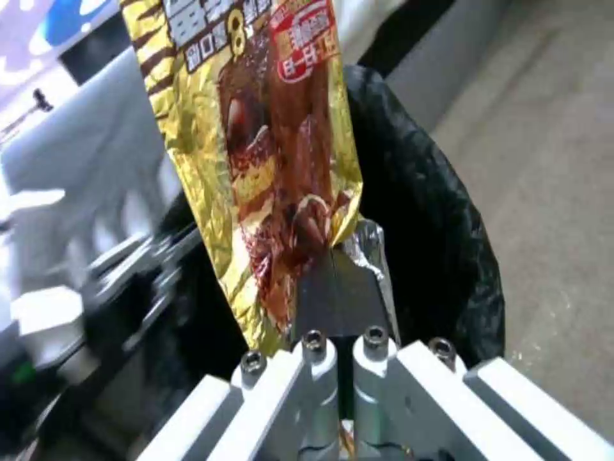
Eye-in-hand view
Is it more than 0.2 meters from the camera to the point at [507, 284]? Yes.
Estimate how far the point at [410, 37] lies from the point at [517, 44] in the physical scene. (in m) 0.384
I'd like to know the distance between the point at [507, 284] and the point at [603, 273]. (in m) 0.121
What's the length of the vector from the point at [483, 116] to the point at [431, 30] (m)? 0.243
What's the range from the camera to the point at [506, 245] (m)? 0.573
